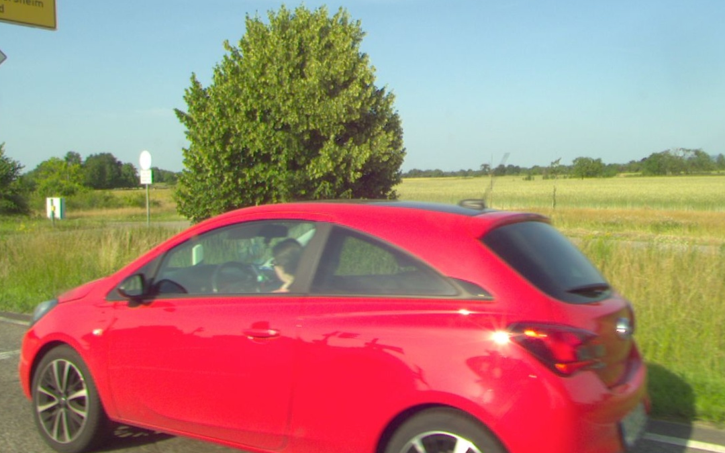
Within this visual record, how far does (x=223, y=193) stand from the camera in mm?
19077

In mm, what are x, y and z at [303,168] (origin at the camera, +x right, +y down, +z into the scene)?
(-1708, -1642, 19239)

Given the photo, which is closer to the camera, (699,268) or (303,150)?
(699,268)

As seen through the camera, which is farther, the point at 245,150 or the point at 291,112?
the point at 245,150

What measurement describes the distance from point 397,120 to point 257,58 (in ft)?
15.3

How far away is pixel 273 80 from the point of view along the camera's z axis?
1839 cm

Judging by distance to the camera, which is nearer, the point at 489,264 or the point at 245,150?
the point at 489,264

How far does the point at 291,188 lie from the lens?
18.7 meters

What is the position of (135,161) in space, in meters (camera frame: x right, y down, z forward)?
(-7.53, -2.10, 22.29)

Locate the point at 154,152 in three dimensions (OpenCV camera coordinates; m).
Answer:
(-6.91, -2.38, 22.24)

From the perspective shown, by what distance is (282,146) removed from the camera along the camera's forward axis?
18.7m

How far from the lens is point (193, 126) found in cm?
1983

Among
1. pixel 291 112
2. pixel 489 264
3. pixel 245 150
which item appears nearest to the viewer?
pixel 489 264

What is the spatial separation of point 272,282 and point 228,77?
15648 millimetres

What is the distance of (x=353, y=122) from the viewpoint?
20.5 meters

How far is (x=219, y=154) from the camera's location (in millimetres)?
19043

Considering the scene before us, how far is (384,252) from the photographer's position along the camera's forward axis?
302 cm

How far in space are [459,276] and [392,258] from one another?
0.34 m

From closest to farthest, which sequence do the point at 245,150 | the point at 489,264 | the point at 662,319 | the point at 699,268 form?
the point at 489,264 → the point at 662,319 → the point at 699,268 → the point at 245,150

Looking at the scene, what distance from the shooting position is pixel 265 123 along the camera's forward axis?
19055mm

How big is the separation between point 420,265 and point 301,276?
734 mm

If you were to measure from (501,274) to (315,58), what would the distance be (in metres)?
17.4

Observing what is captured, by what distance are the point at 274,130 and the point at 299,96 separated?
2.06m
